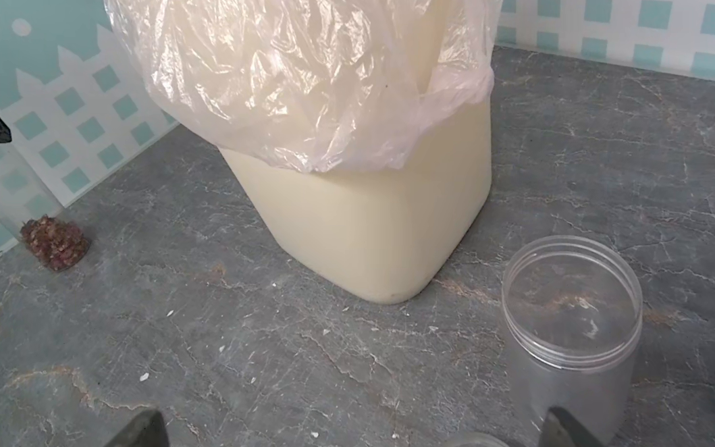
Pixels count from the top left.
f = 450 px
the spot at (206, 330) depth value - 423 millimeters
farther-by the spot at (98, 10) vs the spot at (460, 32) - 420 millimeters
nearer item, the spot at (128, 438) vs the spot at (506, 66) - The spot at (128, 438)
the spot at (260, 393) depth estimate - 367 millimeters
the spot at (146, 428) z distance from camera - 90 millimeters
